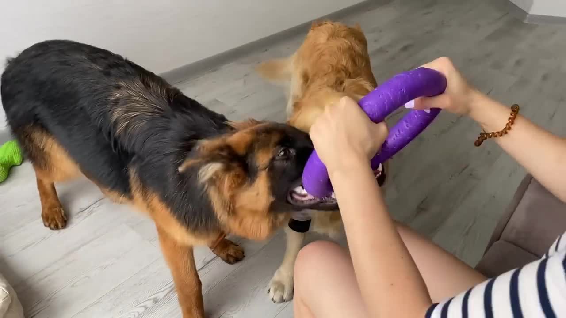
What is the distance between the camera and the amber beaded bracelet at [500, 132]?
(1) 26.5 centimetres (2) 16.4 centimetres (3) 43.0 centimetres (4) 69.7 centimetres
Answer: 4
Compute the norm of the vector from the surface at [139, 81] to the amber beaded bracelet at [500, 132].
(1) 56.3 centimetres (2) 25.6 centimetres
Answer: 1
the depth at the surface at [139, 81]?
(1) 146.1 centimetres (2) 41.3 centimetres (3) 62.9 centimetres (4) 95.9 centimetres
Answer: 4
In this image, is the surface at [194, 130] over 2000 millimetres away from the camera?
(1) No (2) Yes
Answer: 1
